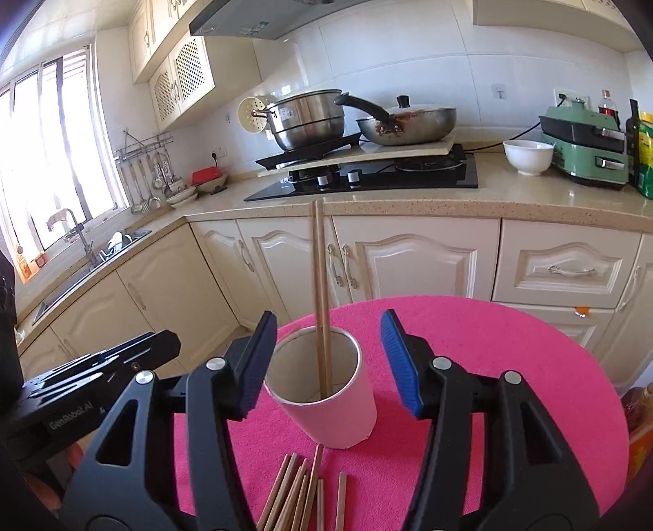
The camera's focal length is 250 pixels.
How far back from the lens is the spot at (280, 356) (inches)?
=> 7.6 inches.
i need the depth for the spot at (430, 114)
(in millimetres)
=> 537 millimetres.
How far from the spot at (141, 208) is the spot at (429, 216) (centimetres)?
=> 156.9 centimetres.
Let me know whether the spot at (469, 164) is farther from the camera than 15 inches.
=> Yes.
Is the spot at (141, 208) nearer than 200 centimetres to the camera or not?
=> Yes.
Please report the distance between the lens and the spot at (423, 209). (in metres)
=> 0.471 metres.
